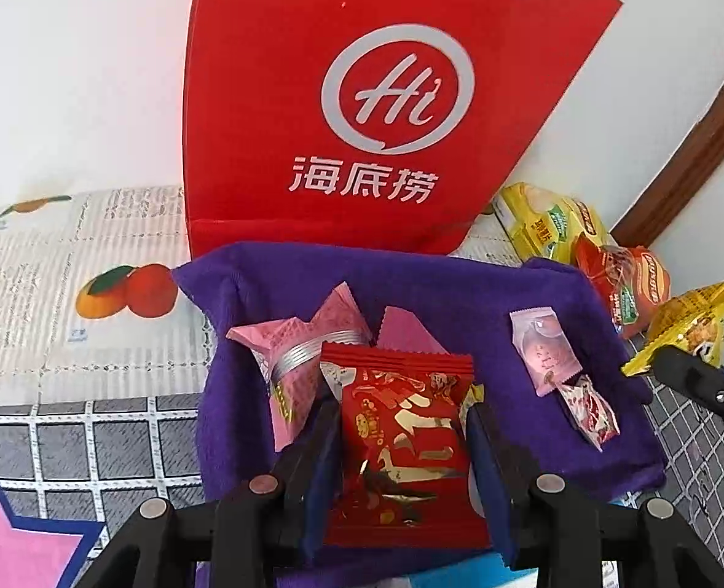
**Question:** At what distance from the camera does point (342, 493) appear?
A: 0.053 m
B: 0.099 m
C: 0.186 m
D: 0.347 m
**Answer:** B

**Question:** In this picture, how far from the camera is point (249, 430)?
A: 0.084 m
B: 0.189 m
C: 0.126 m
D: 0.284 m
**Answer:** B

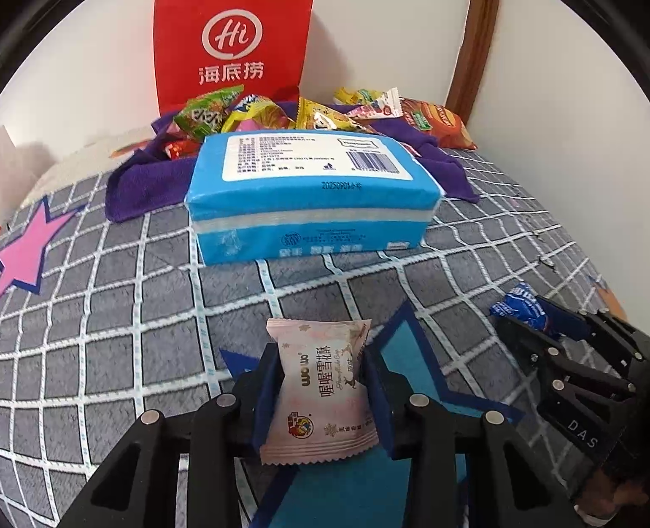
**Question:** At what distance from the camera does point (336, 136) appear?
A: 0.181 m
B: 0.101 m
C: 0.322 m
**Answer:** A

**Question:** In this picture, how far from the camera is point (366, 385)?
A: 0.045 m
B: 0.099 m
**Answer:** B

